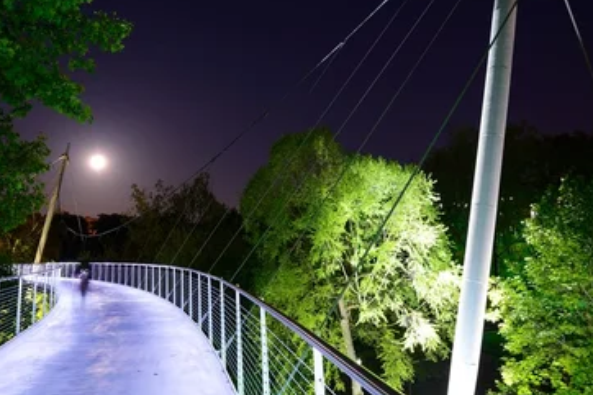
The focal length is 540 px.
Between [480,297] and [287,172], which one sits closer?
[480,297]

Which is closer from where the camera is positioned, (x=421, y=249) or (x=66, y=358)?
(x=66, y=358)

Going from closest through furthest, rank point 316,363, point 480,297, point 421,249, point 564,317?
point 316,363 < point 480,297 < point 564,317 < point 421,249

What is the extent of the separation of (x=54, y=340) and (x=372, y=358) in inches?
1179

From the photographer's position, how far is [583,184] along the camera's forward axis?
1902 cm

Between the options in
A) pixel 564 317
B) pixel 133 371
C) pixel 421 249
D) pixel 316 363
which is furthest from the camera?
pixel 421 249

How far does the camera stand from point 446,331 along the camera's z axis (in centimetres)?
2492

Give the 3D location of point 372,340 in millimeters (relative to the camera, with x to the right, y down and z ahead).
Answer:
(3450, 6617, 25960)

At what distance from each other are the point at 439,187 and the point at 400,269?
26656 millimetres

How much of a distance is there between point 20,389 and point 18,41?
4647 mm

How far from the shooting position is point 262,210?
2785 cm

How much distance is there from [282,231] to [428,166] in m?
29.0

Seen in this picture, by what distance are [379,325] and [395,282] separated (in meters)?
2.66

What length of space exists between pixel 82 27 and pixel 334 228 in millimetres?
16593

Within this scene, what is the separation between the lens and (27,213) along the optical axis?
32.0ft

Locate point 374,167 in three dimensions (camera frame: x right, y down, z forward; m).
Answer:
(3.31, -1.31, 23.88)

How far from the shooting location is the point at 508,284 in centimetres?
1977

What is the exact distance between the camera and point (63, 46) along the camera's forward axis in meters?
7.89

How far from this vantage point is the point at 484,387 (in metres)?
33.1

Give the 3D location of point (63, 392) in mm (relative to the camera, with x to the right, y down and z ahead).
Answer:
(-2525, 2105, 5648)

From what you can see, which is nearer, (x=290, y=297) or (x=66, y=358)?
(x=66, y=358)

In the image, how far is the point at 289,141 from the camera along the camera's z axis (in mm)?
27041

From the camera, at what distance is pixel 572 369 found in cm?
1711
